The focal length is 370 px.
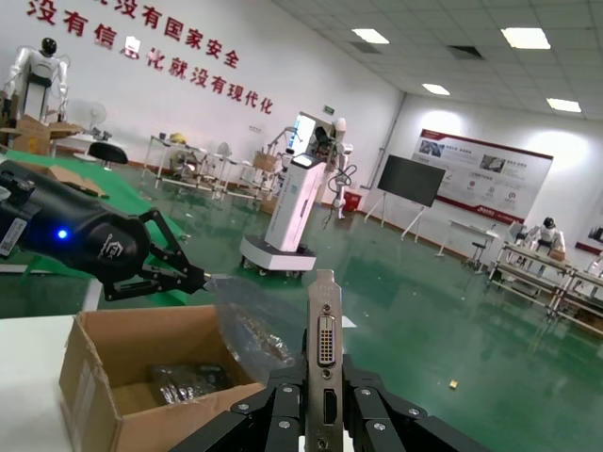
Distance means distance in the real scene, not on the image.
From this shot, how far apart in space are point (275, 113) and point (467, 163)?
3.596 metres

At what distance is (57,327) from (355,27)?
5985 millimetres

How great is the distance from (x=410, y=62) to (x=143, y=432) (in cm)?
674.4

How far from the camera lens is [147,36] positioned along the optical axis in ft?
16.407

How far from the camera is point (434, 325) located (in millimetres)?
3529

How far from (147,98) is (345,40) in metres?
3.320

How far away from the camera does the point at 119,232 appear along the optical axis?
14.49 inches

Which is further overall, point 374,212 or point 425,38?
point 374,212

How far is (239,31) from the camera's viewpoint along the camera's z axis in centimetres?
562.5

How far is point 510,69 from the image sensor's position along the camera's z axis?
5.152 metres

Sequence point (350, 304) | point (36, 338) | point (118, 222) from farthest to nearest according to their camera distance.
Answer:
point (350, 304), point (36, 338), point (118, 222)

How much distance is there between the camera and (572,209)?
19.139 feet

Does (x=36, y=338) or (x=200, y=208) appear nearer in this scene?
(x=36, y=338)

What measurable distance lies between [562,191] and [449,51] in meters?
2.929

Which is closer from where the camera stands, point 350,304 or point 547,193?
point 350,304

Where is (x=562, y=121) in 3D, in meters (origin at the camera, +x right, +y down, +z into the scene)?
(4.233, -1.762, 5.976)

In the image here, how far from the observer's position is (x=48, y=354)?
65.5cm

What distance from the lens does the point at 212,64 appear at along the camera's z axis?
557.2 cm

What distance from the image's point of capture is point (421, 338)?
3153mm

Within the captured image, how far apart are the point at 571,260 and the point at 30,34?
26.655 ft

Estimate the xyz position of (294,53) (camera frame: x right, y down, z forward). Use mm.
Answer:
(-153, -2966, 6215)

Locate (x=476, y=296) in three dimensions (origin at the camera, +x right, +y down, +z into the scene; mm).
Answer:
(2316, 908, 4923)

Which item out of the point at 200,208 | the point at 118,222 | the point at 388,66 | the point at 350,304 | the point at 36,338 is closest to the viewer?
the point at 118,222
